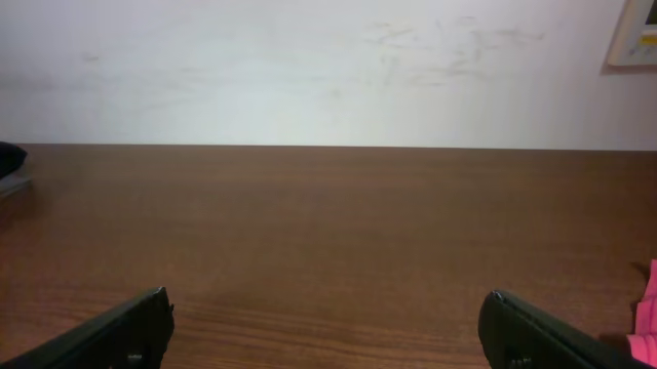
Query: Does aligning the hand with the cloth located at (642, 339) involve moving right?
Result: Yes
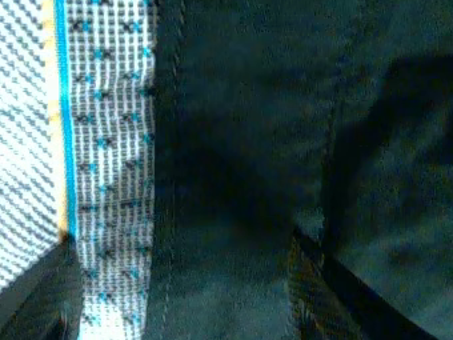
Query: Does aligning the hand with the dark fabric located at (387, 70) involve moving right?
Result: Yes
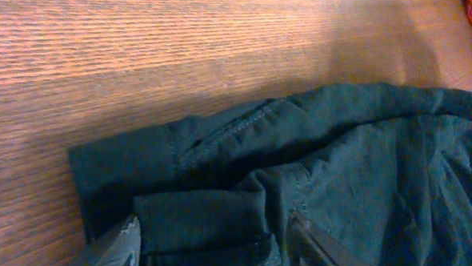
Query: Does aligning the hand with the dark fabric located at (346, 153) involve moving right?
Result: Yes
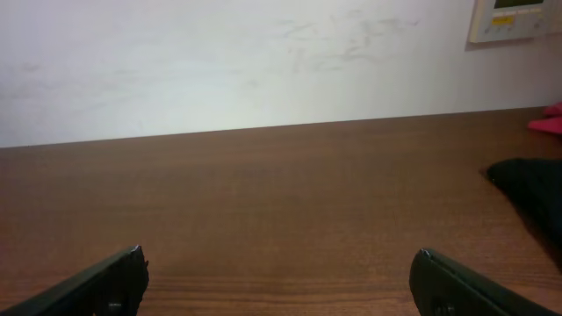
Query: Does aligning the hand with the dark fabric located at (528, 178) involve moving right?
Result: Yes
